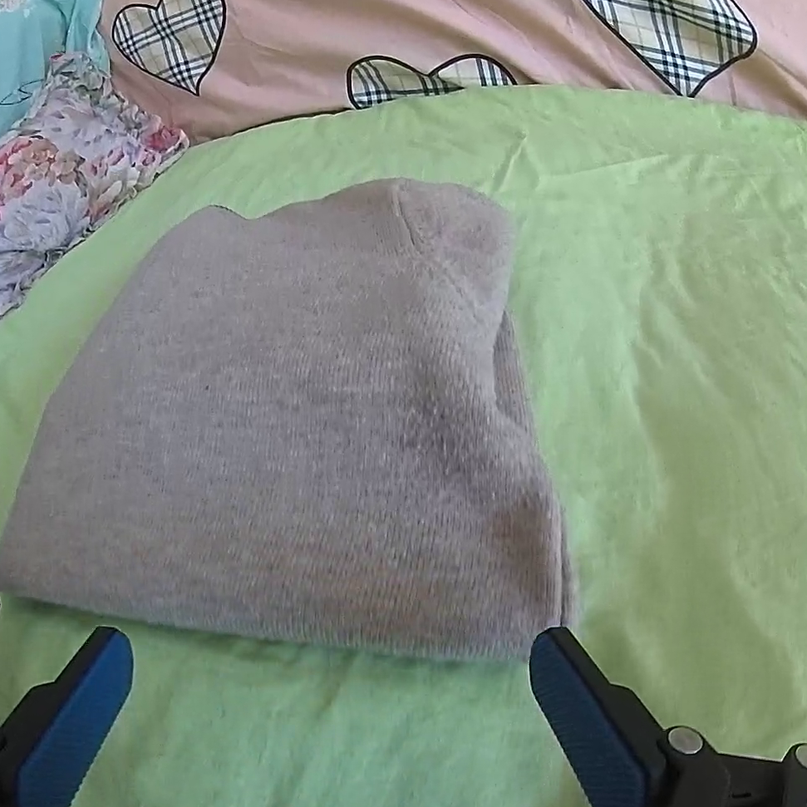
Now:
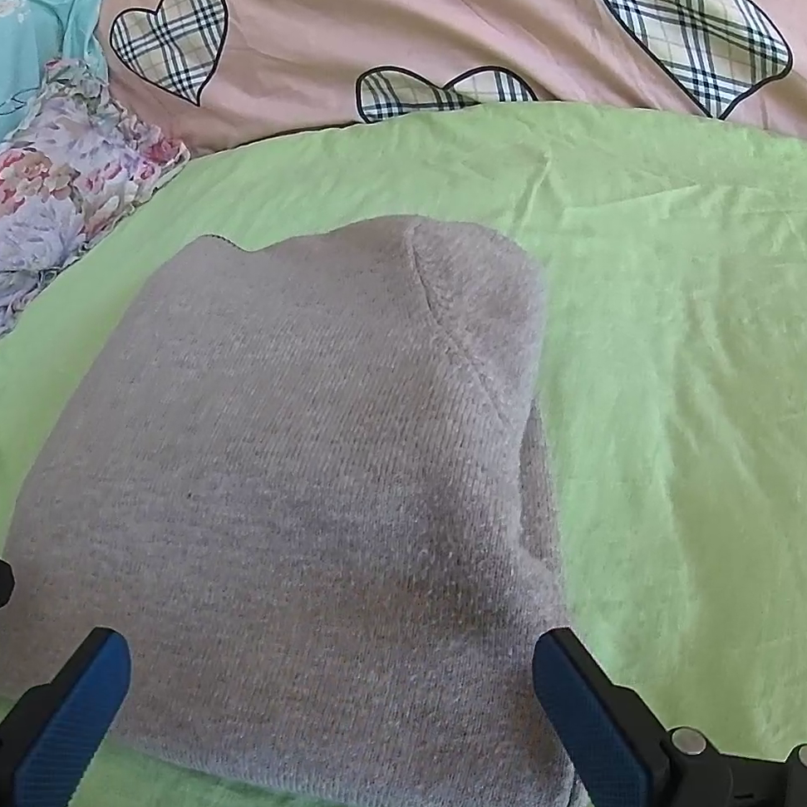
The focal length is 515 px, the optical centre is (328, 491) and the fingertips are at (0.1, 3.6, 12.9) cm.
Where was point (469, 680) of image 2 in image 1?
[459, 525]
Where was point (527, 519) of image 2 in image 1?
[501, 390]
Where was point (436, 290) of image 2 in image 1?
[418, 231]
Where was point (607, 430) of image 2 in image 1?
[576, 350]
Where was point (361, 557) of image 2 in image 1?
[358, 422]
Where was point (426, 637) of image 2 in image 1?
[418, 489]
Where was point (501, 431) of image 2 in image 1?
[475, 326]
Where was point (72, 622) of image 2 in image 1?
[94, 511]
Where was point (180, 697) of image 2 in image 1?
[196, 558]
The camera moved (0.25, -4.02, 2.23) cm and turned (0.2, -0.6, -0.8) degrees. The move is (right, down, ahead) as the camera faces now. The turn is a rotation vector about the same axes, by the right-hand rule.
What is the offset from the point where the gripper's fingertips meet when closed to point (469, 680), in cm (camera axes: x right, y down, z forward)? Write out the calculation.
Same point in image 1: (459, 525)
Lens distortion: too large to triangulate
Depth by eye: about 12.8 cm
Right of the camera: about 3.8 cm
Down from the camera: about 5.1 cm
From the fingertips = (right, down, depth) - fingertips = (3.8, 5.1, 12.8) - (0.1, 3.6, 12.9) = (3.7, 1.5, -0.1) cm
Between the fingers? maybe
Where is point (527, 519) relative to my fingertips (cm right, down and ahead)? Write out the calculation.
Same point in image 1: (501, 390)
Lens distortion: small
With the camera's turn undone = (501, 390) rotated by (-0.2, 0.6, 0.8) degrees = (508, 394)
Shift in y = 394 - 519 = -125 px
Pixels from centre = 394 - 491 = -97 px
Depth = (focal length * move down - pixels from centre * move ahead) / shift = (515 * (-4.02) - (-97) * 2.23) / (-125) = (-2070.3 - (-216.31)) / (-125) = -1853.99 / (-125) = 14.8 cm
Right of the camera: about 6.0 cm
Down from the camera: about 0.8 cm
From the fingertips = (right, down, depth) - fingertips = (6.0, 0.8, 14.8) - (0.1, 3.6, 12.9) = (5.9, -2.8, 1.9) cm
Between the fingers? no
